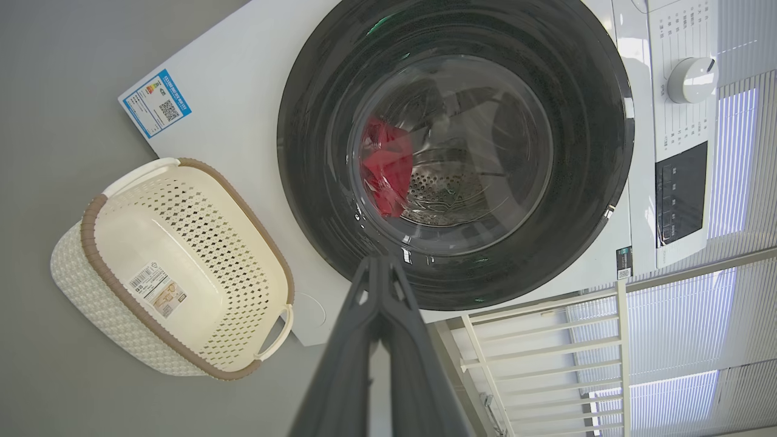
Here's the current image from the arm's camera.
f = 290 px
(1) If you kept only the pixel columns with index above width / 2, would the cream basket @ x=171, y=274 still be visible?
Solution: No
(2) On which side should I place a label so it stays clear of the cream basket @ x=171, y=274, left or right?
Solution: Right
